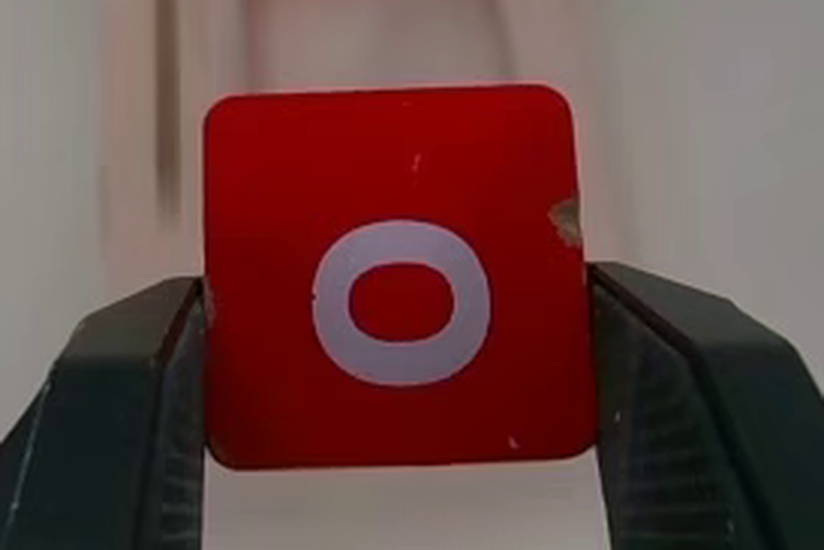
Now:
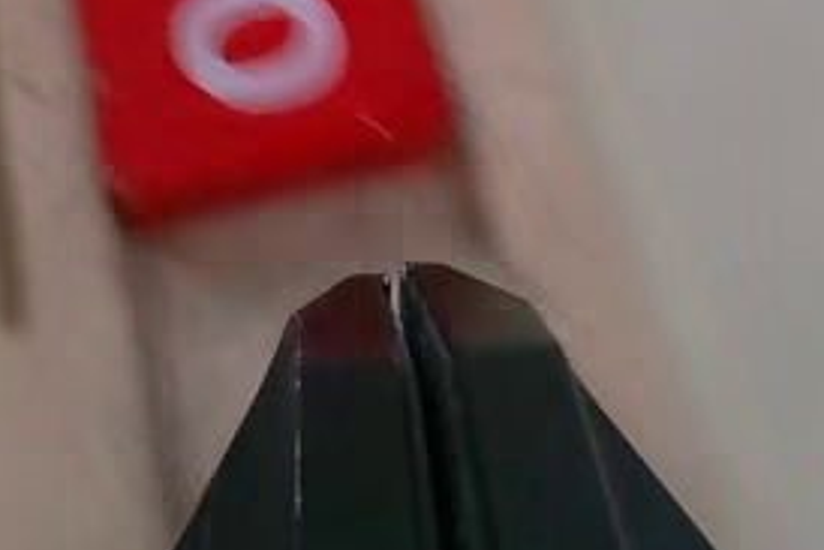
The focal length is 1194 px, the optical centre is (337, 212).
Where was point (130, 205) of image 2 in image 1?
moved
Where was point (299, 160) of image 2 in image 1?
moved
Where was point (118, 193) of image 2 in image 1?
moved
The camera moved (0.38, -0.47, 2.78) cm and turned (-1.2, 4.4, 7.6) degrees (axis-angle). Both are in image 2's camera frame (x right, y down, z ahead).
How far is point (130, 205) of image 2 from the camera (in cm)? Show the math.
In image 1: it moved, so can't triangulate
Depth by eye ≈ 10.5 cm
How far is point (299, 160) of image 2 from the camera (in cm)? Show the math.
In image 1: it moved, so can't triangulate
Depth by eye ≈ 10.6 cm
